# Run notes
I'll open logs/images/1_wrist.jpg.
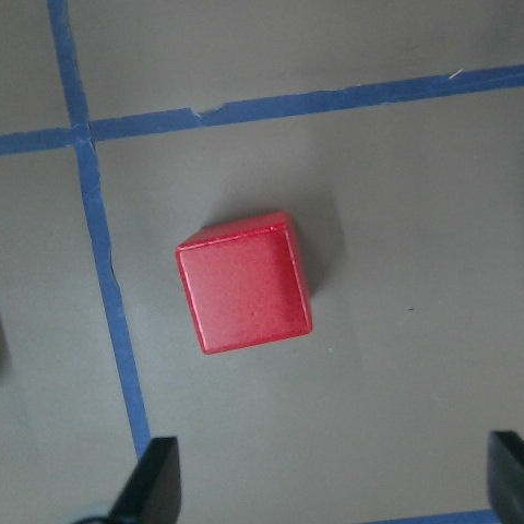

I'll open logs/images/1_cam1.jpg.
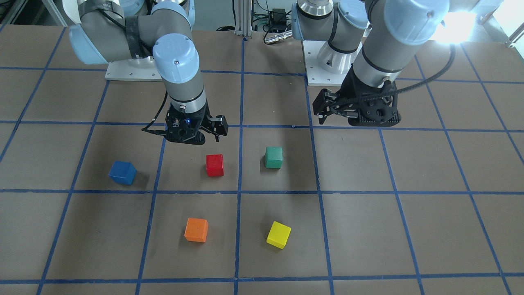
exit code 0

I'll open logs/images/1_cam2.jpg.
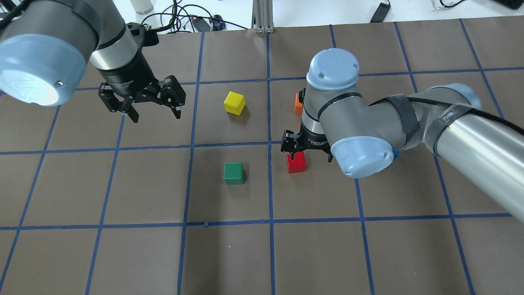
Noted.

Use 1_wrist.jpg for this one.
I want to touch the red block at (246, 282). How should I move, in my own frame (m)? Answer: Left: 0.031m, up: 0.044m and forward: 0.052m
